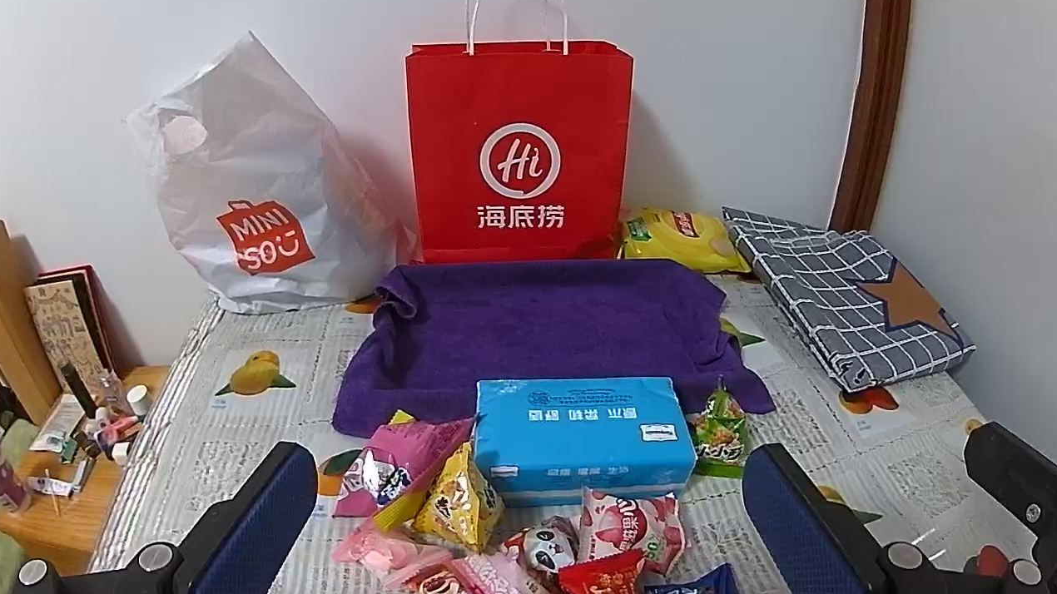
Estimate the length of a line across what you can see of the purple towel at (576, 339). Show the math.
Physical size ≈ 34.5 cm
Edge pixels: (356, 353), (723, 331)
Size in pixels = sqrt((723 - 356)^2 + (353 - 331)^2) = 368 px
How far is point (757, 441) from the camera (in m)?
0.405
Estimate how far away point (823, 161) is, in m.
0.711
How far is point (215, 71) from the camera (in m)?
0.337
